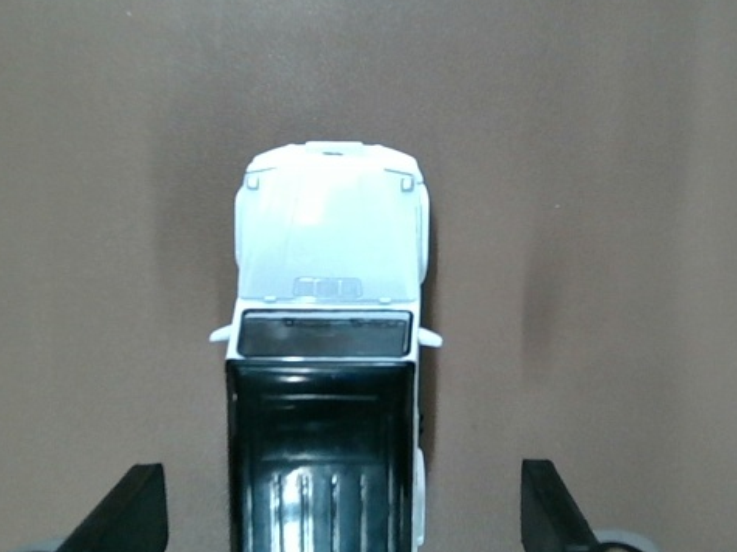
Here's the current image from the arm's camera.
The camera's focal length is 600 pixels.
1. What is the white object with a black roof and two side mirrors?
A toy jeep
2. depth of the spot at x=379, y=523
Approximately 14 centimeters
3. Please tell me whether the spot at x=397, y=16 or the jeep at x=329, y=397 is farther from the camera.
The spot at x=397, y=16
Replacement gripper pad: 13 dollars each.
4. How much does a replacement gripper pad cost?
13 dollars
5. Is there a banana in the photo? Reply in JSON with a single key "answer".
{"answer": "no"}
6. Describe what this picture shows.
A white and black toy jeep sits on a plain brown surface, seen from above, with dark gripper fingers at the bottom corners.
